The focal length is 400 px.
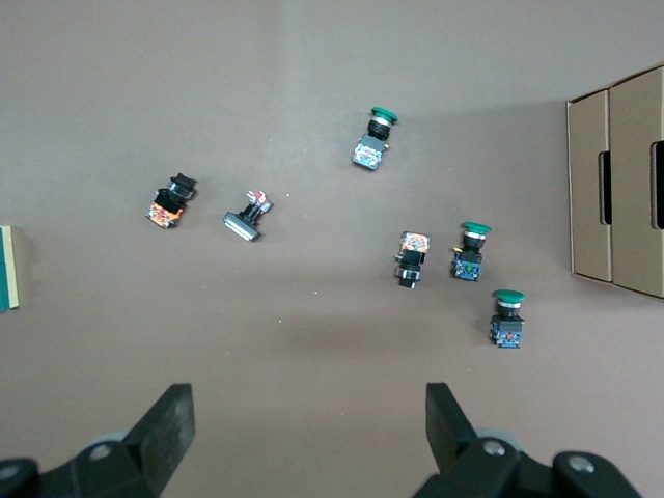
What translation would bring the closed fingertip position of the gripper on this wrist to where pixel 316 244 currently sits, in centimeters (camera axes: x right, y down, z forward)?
(-1.5, -6.9, 41.1)

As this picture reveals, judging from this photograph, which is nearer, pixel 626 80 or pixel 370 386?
pixel 626 80

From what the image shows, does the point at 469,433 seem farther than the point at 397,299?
No

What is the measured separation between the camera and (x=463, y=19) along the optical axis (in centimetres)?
53.9

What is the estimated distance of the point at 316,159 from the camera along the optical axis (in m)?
0.56

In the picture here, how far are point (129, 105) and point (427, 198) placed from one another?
0.44 meters

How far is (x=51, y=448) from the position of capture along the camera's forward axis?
24.18 inches

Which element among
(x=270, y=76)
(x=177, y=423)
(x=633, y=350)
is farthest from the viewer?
(x=633, y=350)

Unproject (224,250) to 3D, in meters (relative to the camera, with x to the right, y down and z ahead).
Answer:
(-0.158, 0.000, 0.577)

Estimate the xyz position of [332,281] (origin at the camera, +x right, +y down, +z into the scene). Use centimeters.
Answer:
(-0.3, 4.5, 58.0)

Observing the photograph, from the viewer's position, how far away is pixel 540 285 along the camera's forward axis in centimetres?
57.8

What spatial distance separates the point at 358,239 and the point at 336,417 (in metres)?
0.27

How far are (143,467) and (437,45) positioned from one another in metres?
0.58

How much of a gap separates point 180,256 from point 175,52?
283mm

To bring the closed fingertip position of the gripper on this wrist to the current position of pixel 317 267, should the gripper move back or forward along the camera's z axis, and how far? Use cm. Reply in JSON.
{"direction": "forward", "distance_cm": 41.4}

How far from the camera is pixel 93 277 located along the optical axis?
58.3 cm

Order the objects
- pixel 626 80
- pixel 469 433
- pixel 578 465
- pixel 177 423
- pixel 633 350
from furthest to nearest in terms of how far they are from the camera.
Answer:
pixel 633 350
pixel 626 80
pixel 177 423
pixel 469 433
pixel 578 465

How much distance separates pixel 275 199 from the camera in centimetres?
56.8

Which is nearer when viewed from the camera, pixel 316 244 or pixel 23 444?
pixel 316 244

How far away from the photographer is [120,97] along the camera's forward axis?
554 mm

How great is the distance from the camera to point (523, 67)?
0.55 metres

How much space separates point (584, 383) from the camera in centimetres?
59.3

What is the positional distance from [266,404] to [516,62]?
604 mm

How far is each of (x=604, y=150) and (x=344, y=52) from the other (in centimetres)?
35.3

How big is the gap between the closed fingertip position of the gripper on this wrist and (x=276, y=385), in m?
0.46

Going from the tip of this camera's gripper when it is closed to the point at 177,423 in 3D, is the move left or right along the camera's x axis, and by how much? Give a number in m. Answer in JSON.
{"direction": "left", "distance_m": 0.043}

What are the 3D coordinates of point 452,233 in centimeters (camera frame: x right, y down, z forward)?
(16.8, -2.4, 57.1)
